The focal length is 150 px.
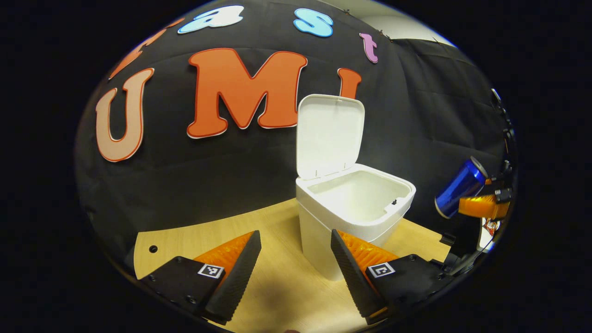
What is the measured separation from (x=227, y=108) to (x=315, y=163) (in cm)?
29.1

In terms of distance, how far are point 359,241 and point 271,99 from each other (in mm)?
453

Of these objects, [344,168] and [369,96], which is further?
[369,96]

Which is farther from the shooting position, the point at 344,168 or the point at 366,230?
the point at 344,168

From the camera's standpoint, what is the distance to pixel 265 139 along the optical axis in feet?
1.504

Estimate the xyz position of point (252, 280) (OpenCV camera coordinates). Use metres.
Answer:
(-0.117, 0.348, 0.294)

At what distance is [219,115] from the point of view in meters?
0.344

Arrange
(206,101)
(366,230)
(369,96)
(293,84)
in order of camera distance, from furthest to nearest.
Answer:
(369,96) → (293,84) → (206,101) → (366,230)

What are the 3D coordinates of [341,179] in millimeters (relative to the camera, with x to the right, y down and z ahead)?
(114, 24, 350)

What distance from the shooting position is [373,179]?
1.090 ft

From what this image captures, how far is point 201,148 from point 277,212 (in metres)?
0.407

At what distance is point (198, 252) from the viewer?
0.351 metres

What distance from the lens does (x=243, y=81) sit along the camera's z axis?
327mm

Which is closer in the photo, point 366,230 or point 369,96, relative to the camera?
point 366,230

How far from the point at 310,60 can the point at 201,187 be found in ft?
2.053

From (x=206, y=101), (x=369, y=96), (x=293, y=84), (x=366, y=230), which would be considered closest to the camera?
(x=366, y=230)

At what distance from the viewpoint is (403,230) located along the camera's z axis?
0.409 meters

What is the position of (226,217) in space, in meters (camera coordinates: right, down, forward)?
(-0.271, 0.211, 0.521)

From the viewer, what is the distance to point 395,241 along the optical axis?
0.371 m

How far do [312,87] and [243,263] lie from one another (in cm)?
56.9

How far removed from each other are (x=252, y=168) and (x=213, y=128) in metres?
0.195

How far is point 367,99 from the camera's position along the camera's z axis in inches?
24.84

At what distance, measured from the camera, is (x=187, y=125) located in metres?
0.302
